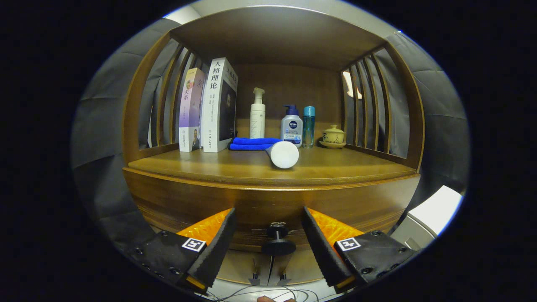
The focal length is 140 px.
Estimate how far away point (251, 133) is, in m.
0.370
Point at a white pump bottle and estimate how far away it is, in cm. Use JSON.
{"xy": [258, 107], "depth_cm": 35.0}
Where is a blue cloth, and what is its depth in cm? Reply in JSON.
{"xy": [233, 146], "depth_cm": 29.7}
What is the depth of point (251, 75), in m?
0.418
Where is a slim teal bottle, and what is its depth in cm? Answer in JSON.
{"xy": [308, 127], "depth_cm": 37.7}
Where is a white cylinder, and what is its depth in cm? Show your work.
Location: (282, 152)
Opposite edges: (271, 161), (296, 147)
Size in the image = √((296 - 271)² + (161 - 147)²) = 29 px
True size ≈ 3.7 cm
Distance from the camera = focal length × true size / size in the image = 140 × 3.7 / 29 = 17.9 cm
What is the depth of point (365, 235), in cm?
6.3
